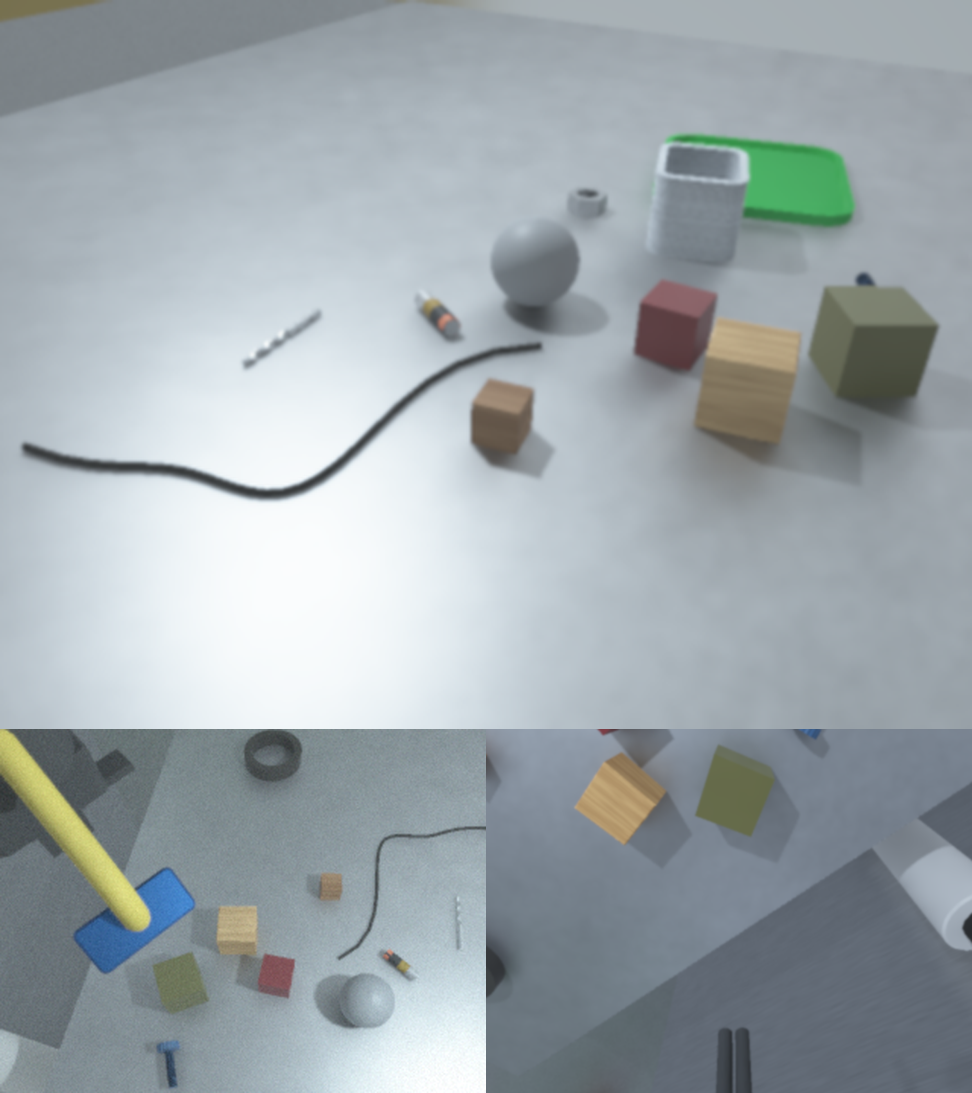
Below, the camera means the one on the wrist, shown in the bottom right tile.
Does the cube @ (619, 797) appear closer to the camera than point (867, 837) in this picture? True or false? true
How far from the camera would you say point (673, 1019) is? 102.2 cm
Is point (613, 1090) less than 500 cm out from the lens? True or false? true
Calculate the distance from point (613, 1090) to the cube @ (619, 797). 212.6 cm
